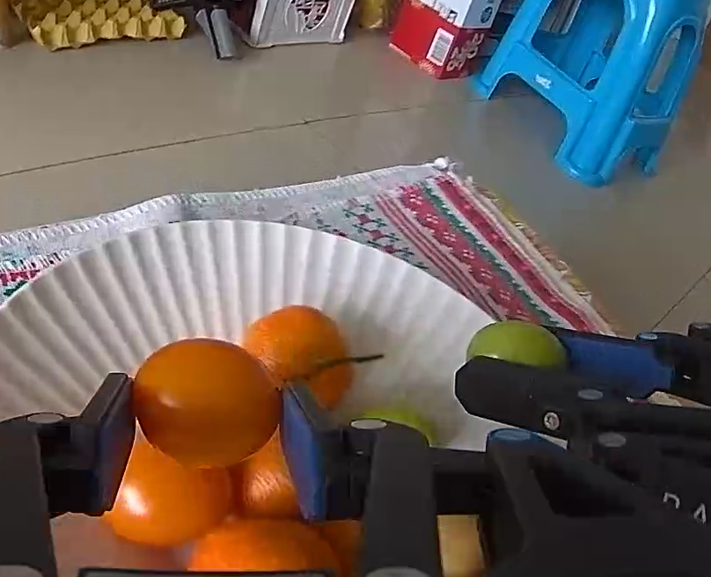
<question>The white ribbed plate at pixel (136, 282) — depth in centimeters?</question>
<answer>21.1 cm</answer>
<question>Depth comparison between point (300, 113) and point (428, 62): which is farther?</question>
<answer>point (428, 62)</answer>
<question>Depth reading at point (225, 522) in centimeters?</question>
<answer>16.5 cm</answer>
<question>the camera and point (6, 123) more than 33 cm apart? Write 1 for yes and 0 for no.</question>
<answer>1</answer>
